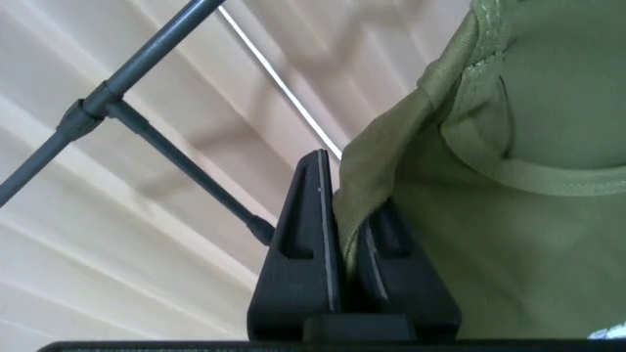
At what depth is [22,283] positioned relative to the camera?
0.760 m

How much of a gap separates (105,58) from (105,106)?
24.9cm

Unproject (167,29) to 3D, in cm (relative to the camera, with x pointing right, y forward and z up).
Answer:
(-14.7, 32.7, 15.0)

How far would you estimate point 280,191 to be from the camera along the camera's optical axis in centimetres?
77.6

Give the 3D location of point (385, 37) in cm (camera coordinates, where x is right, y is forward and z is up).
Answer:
(14.1, 60.1, 26.0)

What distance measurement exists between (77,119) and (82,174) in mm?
352

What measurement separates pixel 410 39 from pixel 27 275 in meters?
1.012

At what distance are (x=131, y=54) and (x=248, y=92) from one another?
209mm

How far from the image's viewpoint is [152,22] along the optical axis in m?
0.539

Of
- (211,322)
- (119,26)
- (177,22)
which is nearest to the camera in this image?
(177,22)

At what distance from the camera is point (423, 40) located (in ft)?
2.099

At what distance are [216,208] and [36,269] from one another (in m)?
0.448

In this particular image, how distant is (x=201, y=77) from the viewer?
2.022 ft

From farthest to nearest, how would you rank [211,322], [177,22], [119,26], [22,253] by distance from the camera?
[211,322]
[22,253]
[119,26]
[177,22]

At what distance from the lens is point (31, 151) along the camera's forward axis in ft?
1.983

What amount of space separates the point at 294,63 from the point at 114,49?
1.008ft

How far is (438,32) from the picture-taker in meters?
0.635

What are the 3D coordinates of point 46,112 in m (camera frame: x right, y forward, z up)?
(-0.475, 0.569, 0.113)

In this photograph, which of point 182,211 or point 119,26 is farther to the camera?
point 182,211

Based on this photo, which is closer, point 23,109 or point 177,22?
point 177,22

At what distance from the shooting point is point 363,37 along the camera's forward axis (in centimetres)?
59.5

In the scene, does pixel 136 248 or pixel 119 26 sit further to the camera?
pixel 136 248

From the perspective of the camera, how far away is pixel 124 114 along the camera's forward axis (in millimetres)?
370
